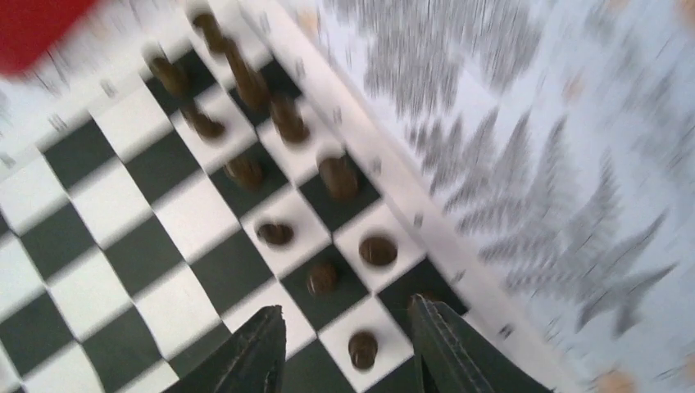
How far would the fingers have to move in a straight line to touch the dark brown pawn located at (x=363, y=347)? 3.8 inches
